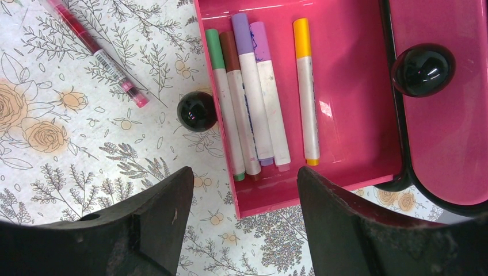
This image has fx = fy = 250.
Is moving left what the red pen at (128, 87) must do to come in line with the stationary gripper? No
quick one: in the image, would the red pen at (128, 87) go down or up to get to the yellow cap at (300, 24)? Up
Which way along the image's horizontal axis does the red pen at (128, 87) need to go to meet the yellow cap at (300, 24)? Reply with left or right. Right
